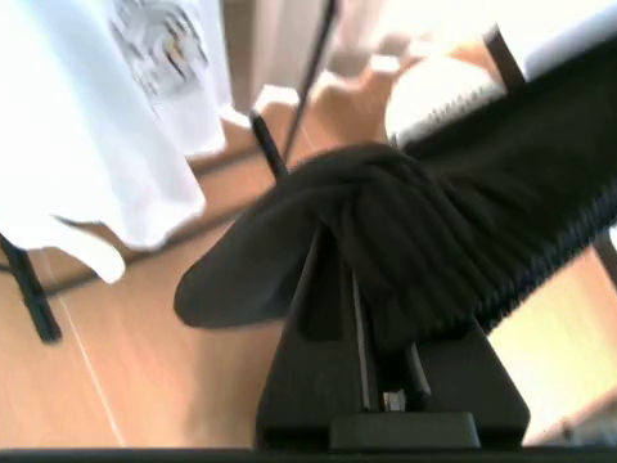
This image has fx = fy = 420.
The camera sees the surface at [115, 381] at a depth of 114 cm.
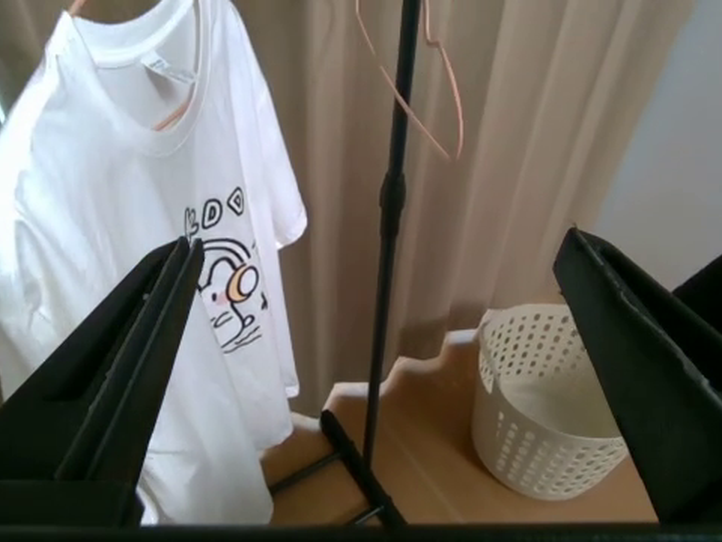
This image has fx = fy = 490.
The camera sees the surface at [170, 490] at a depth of 49 cm.
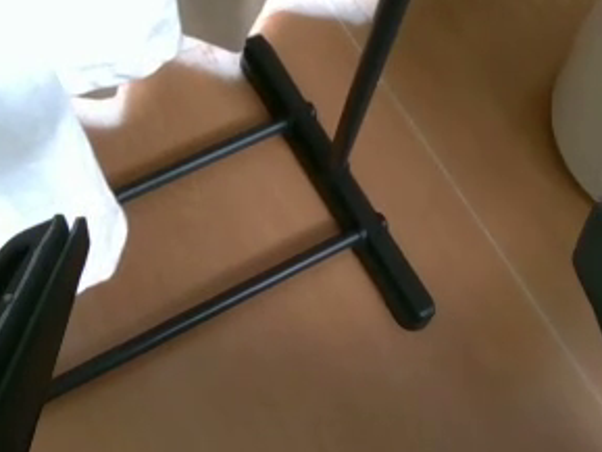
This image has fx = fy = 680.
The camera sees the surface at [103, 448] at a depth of 68 cm.
